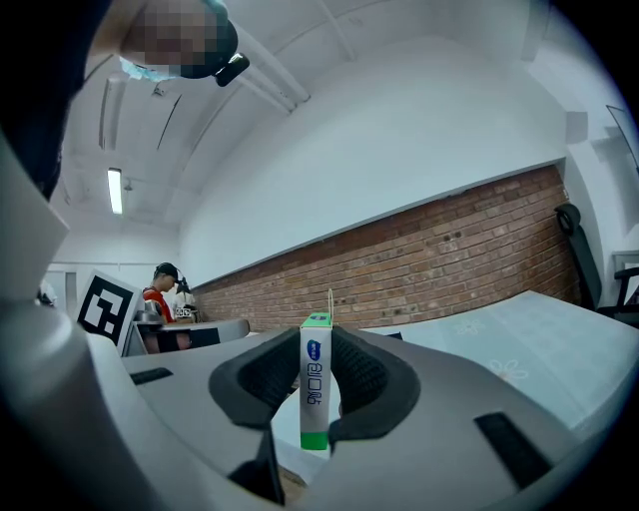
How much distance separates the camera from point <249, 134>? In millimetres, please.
About 1498 mm
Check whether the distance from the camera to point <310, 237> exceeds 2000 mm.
No
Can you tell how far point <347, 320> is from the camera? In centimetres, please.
About 98.6 cm
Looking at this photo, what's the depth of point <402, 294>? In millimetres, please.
About 827 mm
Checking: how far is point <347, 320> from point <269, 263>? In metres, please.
About 0.863 m
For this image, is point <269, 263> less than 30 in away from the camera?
No
